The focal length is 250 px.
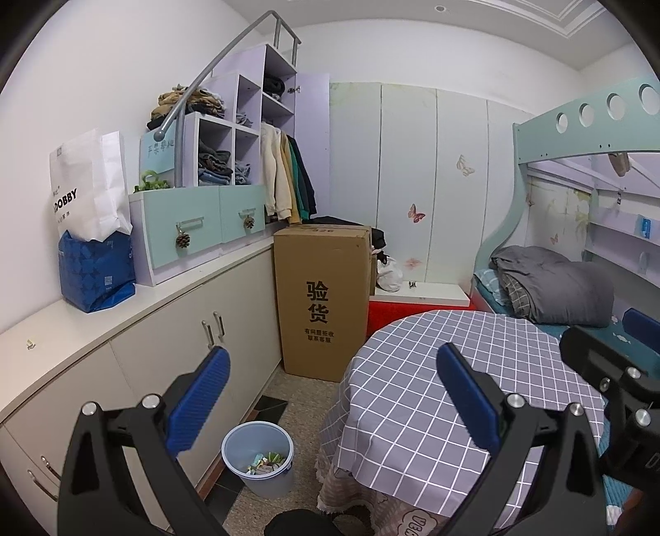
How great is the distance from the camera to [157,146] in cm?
74.2

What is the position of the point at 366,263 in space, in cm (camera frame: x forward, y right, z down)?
(112.7, 15.6, -5.3)

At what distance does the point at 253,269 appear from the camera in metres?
1.038

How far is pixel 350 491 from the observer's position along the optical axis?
35.2 cm

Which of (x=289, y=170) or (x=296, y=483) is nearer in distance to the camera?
(x=296, y=483)

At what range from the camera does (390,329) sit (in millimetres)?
569

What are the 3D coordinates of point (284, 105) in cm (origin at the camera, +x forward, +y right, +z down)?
(133.7, -30.6, -108.7)

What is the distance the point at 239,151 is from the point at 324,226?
2.016 feet

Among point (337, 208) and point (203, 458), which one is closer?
point (203, 458)

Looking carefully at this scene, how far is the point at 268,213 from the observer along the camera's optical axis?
49.23 inches

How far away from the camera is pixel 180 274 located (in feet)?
2.448

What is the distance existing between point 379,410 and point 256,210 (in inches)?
41.73

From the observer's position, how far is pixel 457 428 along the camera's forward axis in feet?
0.938

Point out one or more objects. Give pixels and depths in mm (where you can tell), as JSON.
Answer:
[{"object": "white cabinet run", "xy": [173, 330], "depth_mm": 598}, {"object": "blue bag", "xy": [97, 267]}, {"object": "pale blue trash bin", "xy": [259, 461], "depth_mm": 752}, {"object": "white paper bag", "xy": [88, 185]}, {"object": "tall cardboard box", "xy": [323, 301], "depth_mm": 1192}]

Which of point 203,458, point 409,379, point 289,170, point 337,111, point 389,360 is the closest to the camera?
point 409,379

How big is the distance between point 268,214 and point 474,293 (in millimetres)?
1454

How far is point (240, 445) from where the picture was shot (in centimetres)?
72.2

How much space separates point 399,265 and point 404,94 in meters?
1.239
